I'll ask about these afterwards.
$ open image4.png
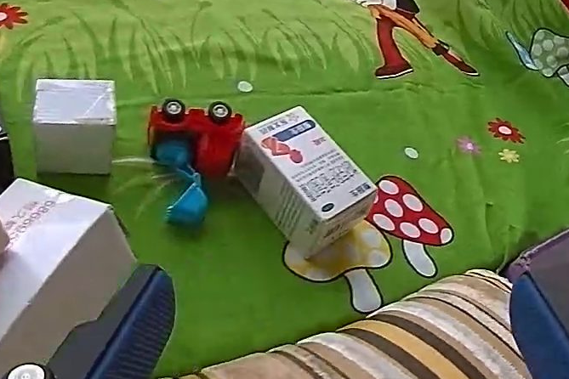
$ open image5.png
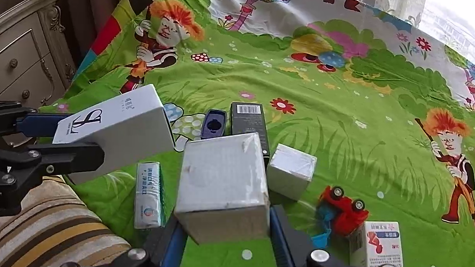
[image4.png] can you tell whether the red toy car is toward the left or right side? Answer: left
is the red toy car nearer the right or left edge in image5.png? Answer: right
